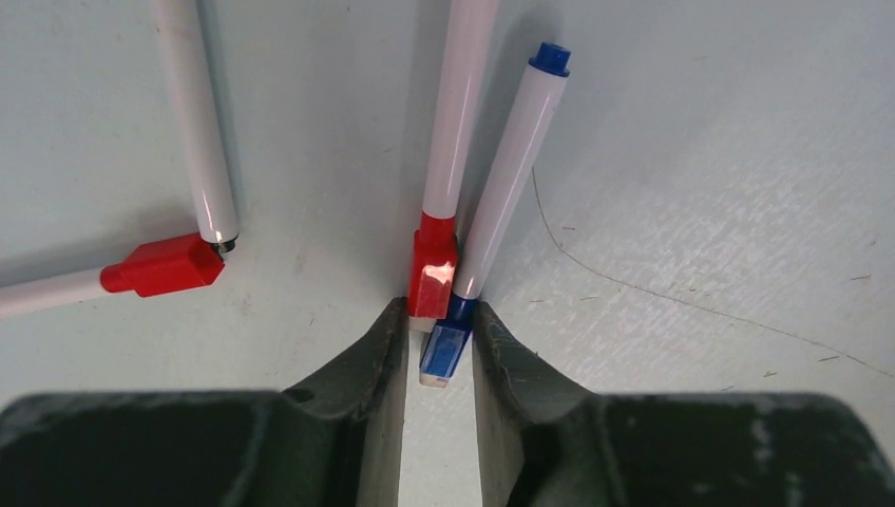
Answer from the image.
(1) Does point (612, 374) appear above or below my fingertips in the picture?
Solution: below
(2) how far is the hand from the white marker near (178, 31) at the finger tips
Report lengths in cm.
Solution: approximately 10 centimeters
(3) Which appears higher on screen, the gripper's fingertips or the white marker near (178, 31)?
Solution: the white marker near (178, 31)
